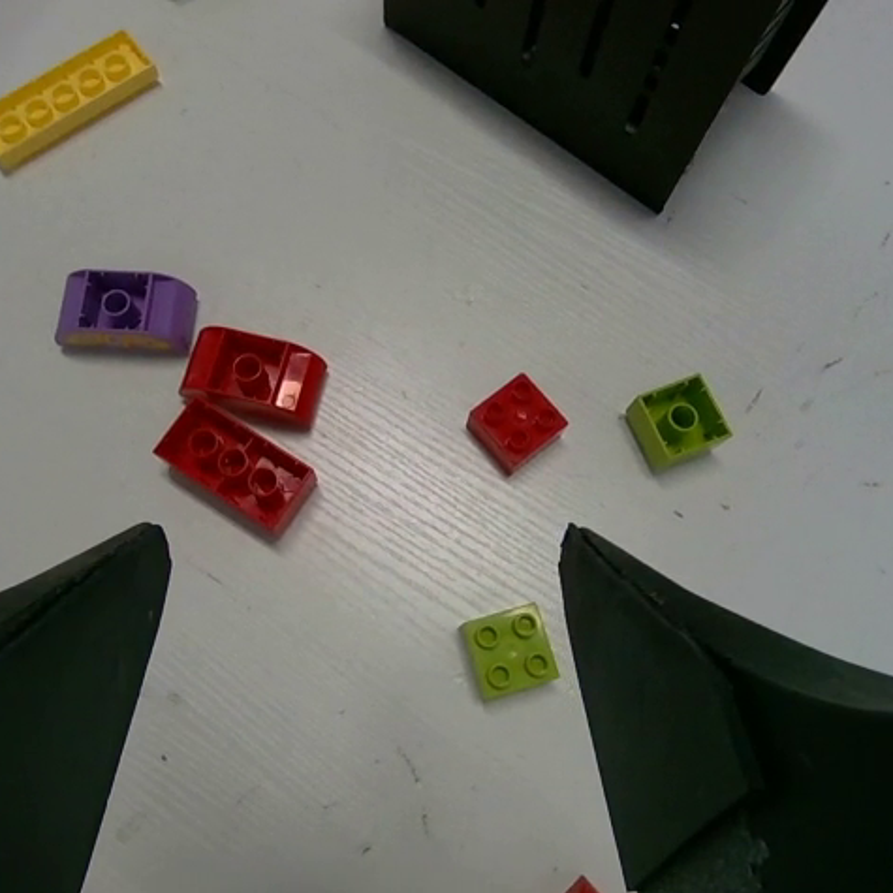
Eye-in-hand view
Q: If you stood where the camera is, facing the same way, which way, left or right, would you turn your head to look straight at the purple lego at <136, 311>?
A) right
B) left
A: B
Q: If the image were displayed upside down on a monitor, which of the yellow lego at <111, 74> or the purple lego at <136, 311> would a viewer see further down the screen?
A) the purple lego
B) the yellow lego
A: B
Q: If the yellow lego at <111, 74> were pushed to the right in the image, would it end up nearer the photo's centre?
A) yes
B) no
A: A
Q: If y coordinates were measured upward from the bottom edge of the photo, which of the yellow lego at <111, 74> or the purple lego at <136, 311> would have the smaller y?
A) the purple lego
B) the yellow lego
A: A
